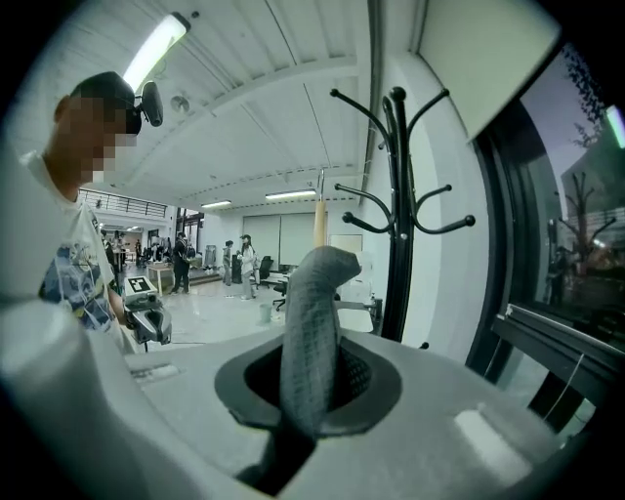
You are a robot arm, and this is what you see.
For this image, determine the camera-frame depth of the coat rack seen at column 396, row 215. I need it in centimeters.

about 27.2 centimeters

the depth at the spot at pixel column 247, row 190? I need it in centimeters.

about 343.4 centimeters

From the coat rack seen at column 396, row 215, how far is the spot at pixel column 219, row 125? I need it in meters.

about 2.358 meters

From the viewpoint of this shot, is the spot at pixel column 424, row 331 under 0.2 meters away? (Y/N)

N

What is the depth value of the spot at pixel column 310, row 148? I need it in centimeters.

about 208.3 centimeters

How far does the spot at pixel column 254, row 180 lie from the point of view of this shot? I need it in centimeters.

about 311.9 centimeters

